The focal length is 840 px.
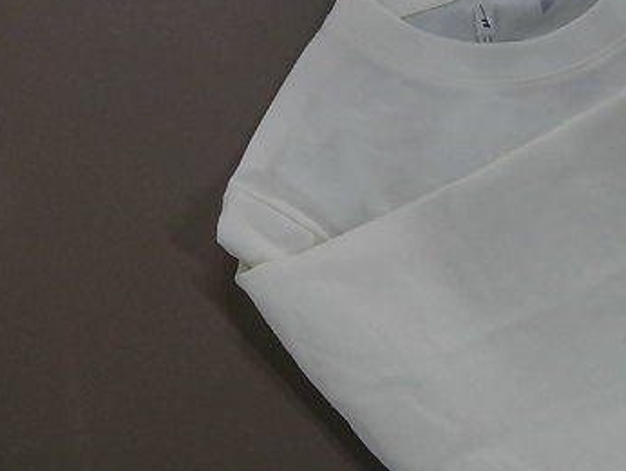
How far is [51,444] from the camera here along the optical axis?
0.34 metres

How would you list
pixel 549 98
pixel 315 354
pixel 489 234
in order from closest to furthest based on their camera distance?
pixel 315 354, pixel 489 234, pixel 549 98

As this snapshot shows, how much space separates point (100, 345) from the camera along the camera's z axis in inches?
13.81

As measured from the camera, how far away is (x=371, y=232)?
36.6cm

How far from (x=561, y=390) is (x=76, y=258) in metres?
0.21

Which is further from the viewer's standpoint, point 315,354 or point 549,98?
point 549,98

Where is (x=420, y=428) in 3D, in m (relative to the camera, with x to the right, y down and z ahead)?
(0.042, 0.076, 0.339)

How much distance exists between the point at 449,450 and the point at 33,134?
22.6 cm

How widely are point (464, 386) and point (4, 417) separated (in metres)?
0.18

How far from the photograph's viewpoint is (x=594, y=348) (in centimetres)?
35.5

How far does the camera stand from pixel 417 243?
0.37m

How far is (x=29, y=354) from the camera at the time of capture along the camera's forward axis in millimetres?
348

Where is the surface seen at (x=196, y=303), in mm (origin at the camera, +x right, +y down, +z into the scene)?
(-50, 29, 359)

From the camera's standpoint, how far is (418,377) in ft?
1.14

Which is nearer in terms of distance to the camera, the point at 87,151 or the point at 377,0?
the point at 87,151

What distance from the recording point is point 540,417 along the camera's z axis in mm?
344

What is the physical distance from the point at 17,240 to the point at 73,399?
74mm

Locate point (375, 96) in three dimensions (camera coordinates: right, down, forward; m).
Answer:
(0.029, -0.065, 0.390)

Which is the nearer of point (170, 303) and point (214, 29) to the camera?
point (170, 303)

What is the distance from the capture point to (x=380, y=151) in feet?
1.26

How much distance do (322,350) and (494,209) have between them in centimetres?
10.0

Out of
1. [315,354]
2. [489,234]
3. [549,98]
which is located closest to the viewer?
[315,354]

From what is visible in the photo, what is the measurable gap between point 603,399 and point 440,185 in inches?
4.36
